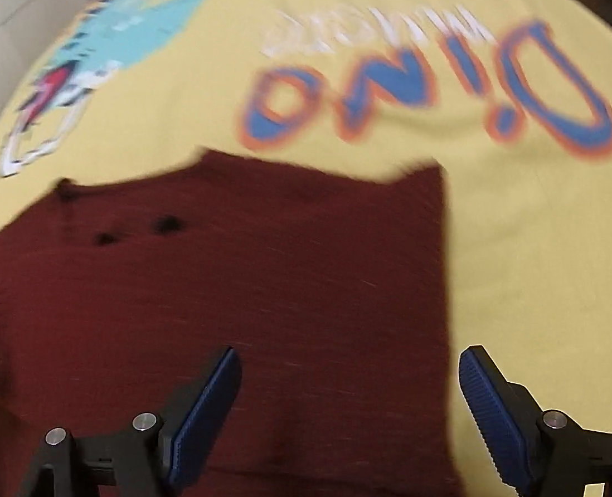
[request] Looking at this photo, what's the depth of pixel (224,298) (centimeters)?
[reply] Measured from the camera, pixel (224,298) is 19.7 centimeters away.
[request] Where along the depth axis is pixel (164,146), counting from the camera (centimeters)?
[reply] Pixel (164,146) sits 29.4 centimeters from the camera.
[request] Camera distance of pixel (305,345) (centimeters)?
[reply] The range from the camera to pixel (305,345) is 17.5 centimeters.
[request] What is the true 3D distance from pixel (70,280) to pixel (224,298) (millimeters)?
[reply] Pixel (224,298) lies at a distance from pixel (70,280) of about 157 millimeters.
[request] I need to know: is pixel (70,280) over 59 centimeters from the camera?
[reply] nope
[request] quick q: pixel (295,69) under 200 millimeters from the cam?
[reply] nope
